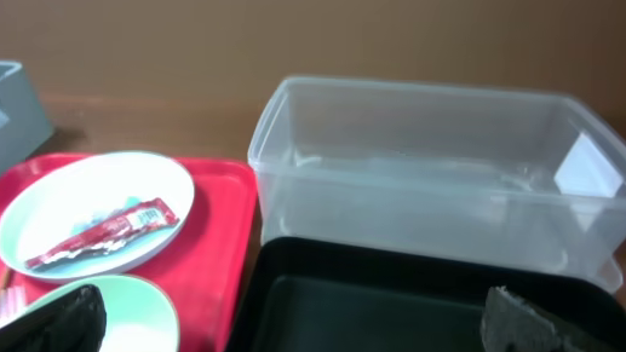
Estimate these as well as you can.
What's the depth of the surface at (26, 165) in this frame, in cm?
Looks like 44.5 cm.

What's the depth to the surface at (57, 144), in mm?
It's 512 mm away.

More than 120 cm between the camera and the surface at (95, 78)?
Nope

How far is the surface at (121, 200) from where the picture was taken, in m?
I'd estimate 0.415 m.

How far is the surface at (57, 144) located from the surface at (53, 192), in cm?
They're about 13.6 cm apart.

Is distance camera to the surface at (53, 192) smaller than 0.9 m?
Yep

